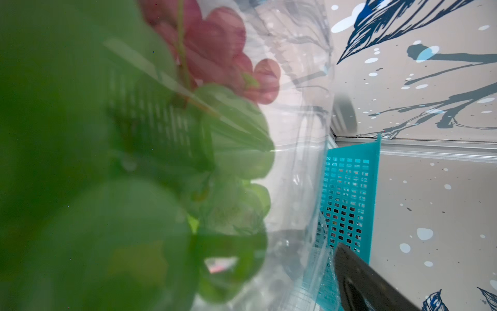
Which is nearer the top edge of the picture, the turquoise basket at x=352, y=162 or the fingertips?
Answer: the turquoise basket at x=352, y=162
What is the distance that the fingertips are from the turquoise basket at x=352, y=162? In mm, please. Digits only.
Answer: 317
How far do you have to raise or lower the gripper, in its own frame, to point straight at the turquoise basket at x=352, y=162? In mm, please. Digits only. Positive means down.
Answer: 81
